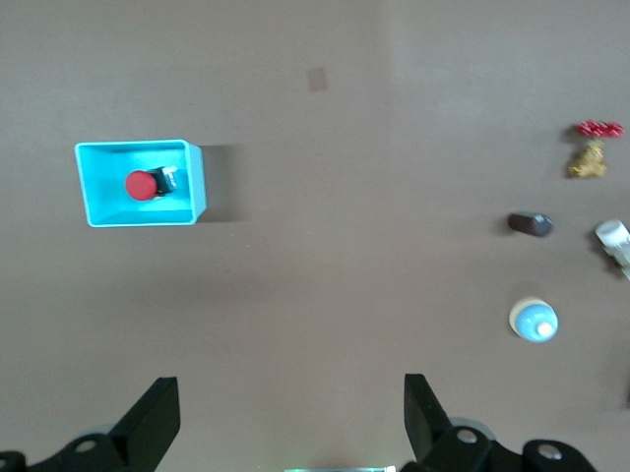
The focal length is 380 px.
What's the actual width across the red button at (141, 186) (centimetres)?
roughly 3.9 cm
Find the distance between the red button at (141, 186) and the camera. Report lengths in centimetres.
47.9 cm from the camera.
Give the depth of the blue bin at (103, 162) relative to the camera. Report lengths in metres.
Close to 0.518 m.
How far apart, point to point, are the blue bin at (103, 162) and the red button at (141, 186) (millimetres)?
Close to 89 mm.
